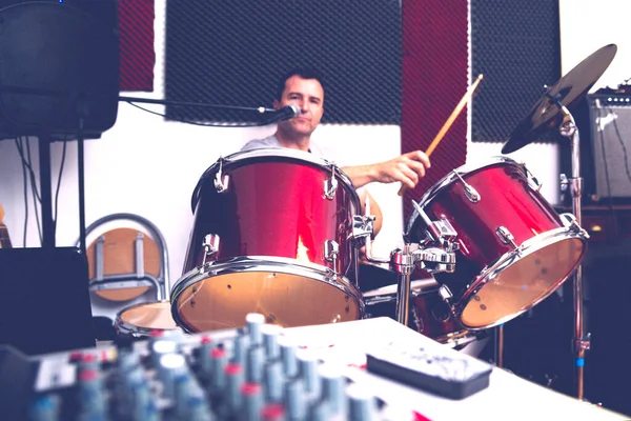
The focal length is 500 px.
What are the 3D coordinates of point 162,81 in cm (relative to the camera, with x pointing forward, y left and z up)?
(263, 80, 67)

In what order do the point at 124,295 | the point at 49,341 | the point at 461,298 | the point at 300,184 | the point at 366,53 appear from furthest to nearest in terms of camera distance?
the point at 366,53
the point at 124,295
the point at 461,298
the point at 300,184
the point at 49,341

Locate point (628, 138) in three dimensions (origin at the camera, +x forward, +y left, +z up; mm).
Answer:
(2996, -1859, 428)

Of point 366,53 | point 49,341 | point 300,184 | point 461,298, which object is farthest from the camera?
point 366,53

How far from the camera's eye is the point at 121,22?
100 inches

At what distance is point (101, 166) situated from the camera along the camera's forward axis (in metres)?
2.52

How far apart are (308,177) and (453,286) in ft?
2.20

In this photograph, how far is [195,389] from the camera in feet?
1.40

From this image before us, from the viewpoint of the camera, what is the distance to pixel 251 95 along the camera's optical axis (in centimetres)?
278

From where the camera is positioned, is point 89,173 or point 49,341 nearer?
point 49,341

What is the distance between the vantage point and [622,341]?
2.59 metres

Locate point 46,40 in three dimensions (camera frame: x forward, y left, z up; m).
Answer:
(1.77, 0.94, 0.60)

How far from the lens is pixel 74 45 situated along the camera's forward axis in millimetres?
1822

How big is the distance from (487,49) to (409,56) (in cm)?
59

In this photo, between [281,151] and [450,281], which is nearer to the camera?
[281,151]

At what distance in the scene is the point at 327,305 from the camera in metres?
1.48

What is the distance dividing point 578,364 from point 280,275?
4.95ft

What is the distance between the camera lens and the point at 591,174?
292 cm

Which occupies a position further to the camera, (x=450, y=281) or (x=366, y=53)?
(x=366, y=53)

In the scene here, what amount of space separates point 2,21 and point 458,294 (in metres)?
1.78

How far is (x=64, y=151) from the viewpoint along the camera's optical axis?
2.40 m

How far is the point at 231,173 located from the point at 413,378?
37.5 inches

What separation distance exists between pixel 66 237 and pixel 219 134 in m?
0.93
